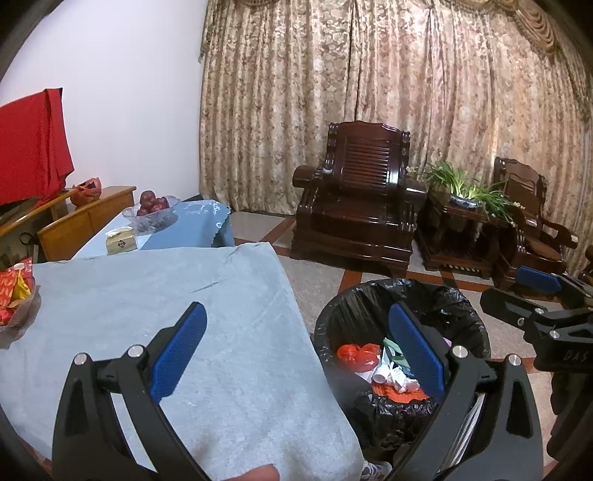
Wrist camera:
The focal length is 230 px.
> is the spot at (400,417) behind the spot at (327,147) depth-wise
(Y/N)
N.
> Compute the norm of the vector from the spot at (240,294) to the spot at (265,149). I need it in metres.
2.05
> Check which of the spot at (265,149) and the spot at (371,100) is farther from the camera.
spot at (265,149)
